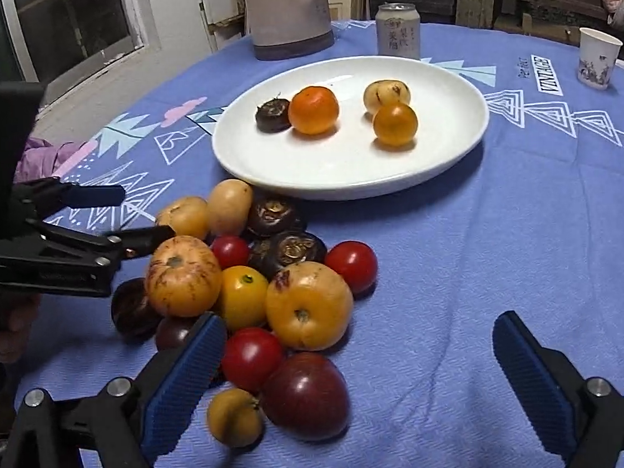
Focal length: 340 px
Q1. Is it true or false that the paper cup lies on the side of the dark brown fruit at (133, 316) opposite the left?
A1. True

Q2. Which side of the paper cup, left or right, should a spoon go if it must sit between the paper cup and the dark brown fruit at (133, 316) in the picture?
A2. Left

